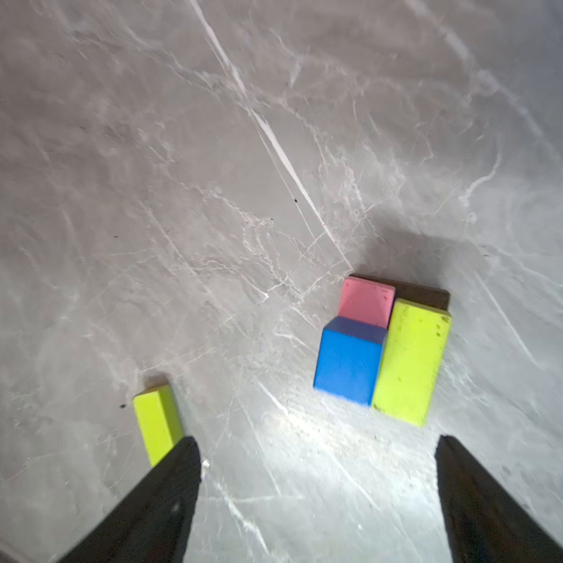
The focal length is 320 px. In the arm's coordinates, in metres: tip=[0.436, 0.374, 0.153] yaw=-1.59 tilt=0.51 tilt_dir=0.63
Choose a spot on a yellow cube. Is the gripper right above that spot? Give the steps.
Yellow cube: pixel (419, 323)
Spot straight below the gripper: (354, 377)
Error right in the picture ≈ 0.029 m
Error up in the picture ≈ 0.020 m
Picture right, in the arm's axes = (cos(yaw), sin(yaw)) = (cos(-1.59), sin(-1.59)) = (-0.019, -1.000)
Picture up, in the arm's axes = (-sin(yaw), cos(yaw)) = (1.000, -0.019)
Move = error right × picture right + error up × picture up = 0.029 × (-0.019, -1.000) + 0.020 × (1.000, -0.019) = (0.019, -0.029) m
New position = tip + move = (0.436, 0.374) + (0.019, -0.029) = (0.455, 0.345) m
Length of the move = √(0.019² + (-0.029)²) = 0.035 m
Lined up (within 0.02 m)? 0.035 ≥ 0.02, so no
